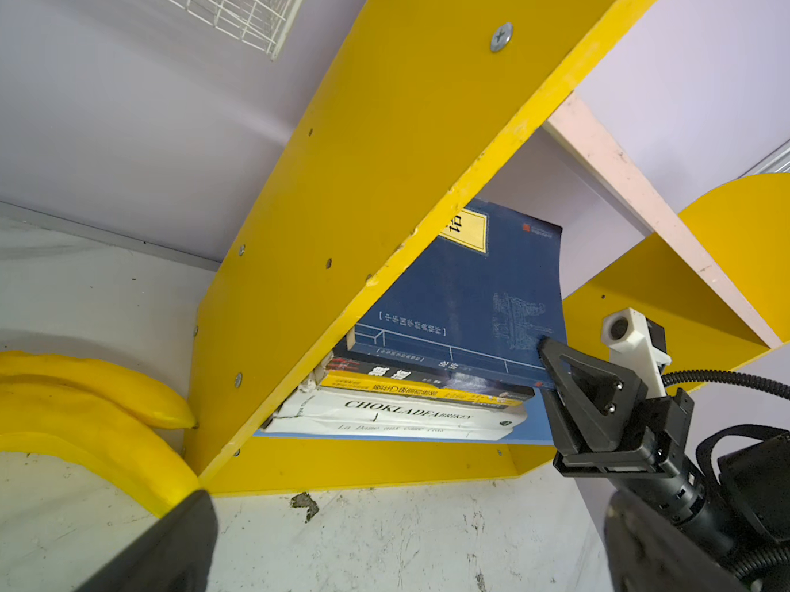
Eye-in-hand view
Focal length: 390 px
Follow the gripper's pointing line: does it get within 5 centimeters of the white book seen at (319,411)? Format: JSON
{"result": false}
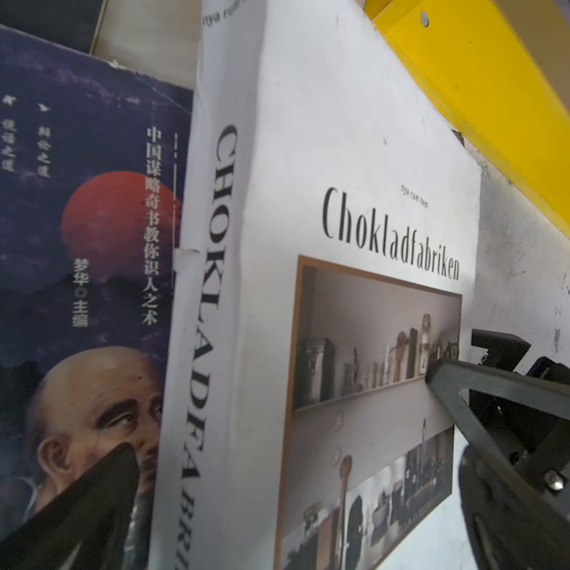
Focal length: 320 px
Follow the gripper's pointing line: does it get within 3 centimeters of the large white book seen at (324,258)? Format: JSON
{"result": false}
